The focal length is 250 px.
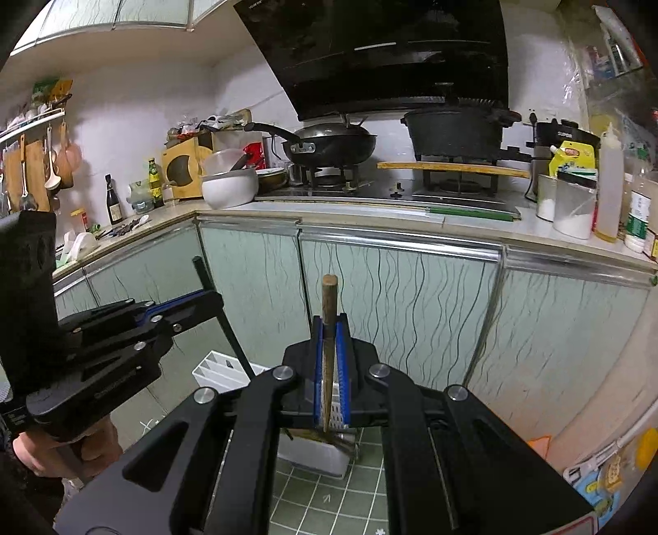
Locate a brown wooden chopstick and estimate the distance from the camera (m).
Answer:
[330,296], 0.104 m

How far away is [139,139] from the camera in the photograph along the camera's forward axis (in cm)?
93.2

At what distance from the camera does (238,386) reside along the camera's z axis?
30.3 centimetres

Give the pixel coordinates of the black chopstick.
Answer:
[202,274]

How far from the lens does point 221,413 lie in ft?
0.211

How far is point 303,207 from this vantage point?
0.605m

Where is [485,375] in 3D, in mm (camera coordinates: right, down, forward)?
(372, 261, 463)

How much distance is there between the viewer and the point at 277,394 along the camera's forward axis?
2.80 inches

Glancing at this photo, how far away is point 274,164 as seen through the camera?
124.3 centimetres

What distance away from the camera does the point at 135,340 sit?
0.102 m

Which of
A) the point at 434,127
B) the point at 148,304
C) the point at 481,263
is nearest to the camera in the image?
the point at 148,304

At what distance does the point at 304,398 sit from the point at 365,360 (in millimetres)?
29

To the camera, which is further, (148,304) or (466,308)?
(466,308)

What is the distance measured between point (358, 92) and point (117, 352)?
3.450 feet

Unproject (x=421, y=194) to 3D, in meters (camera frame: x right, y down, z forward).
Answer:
(0.239, -0.173, 0.590)

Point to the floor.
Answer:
[330, 502]

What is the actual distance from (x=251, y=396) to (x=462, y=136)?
2.201ft

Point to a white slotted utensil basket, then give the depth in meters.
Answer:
[221, 371], 0.328 meters

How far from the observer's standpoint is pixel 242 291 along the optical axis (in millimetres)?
827

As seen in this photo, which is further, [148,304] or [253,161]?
[253,161]

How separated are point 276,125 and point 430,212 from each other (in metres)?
1.022
